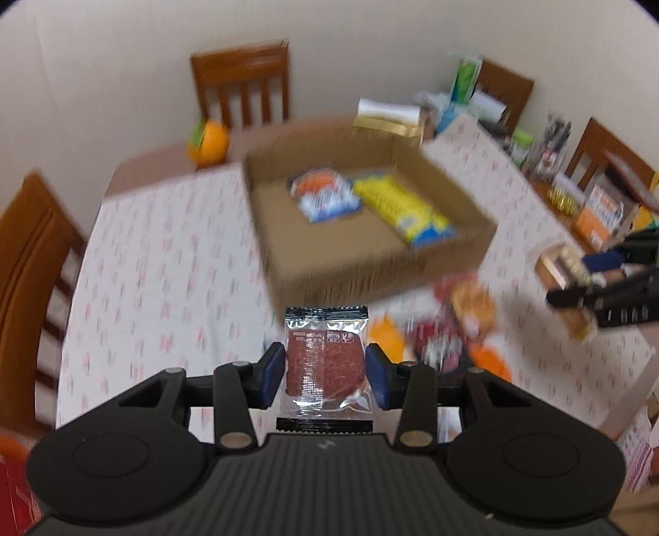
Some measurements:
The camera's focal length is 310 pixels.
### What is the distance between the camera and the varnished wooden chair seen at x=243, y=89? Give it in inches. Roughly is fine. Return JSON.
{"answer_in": 40}

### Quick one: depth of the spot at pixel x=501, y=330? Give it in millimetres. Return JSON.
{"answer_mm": 299}

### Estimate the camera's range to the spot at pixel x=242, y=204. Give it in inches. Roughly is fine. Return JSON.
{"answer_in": 17}

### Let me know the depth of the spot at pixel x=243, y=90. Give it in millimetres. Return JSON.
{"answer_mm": 1022}

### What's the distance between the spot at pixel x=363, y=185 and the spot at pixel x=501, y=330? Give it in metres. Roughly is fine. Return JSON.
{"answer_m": 0.26}

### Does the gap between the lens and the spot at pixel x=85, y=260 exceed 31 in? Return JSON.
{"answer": false}

